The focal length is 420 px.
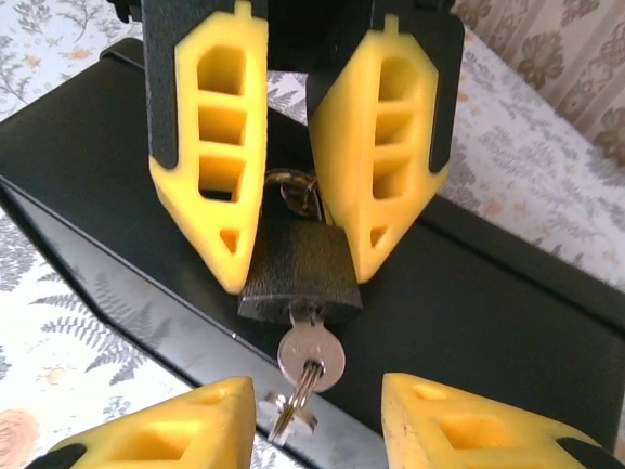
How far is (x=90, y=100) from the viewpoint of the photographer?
0.533 feet

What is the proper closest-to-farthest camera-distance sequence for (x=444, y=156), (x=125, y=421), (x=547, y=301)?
(x=125, y=421) → (x=444, y=156) → (x=547, y=301)

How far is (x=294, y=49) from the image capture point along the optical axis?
139mm

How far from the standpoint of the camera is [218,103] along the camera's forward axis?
0.092m

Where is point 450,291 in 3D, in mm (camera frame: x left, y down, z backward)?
(-44, 18, -136)

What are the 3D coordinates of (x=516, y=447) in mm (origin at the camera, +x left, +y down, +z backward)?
(-31, 32, -63)

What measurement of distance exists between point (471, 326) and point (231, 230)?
8.0cm

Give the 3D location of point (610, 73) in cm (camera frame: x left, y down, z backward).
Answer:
(-32.7, -17.7, -45.7)

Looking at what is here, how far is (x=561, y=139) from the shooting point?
1.561 feet

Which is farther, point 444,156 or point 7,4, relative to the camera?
point 7,4

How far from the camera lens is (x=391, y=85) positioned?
108 mm

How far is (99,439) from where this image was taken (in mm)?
66

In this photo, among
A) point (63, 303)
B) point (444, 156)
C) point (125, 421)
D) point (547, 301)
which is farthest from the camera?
point (63, 303)

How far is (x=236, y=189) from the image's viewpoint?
0.107 m

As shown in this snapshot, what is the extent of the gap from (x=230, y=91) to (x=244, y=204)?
29 millimetres

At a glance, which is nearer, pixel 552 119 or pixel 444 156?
pixel 444 156

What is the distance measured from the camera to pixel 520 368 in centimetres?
12.4

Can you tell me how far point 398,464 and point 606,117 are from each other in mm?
536

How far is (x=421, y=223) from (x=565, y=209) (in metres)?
0.339

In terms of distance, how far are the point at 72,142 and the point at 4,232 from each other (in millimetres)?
231

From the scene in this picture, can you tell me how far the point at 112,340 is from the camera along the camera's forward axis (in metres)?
0.287

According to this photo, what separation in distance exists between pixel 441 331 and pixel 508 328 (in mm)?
22

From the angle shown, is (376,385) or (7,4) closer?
(376,385)
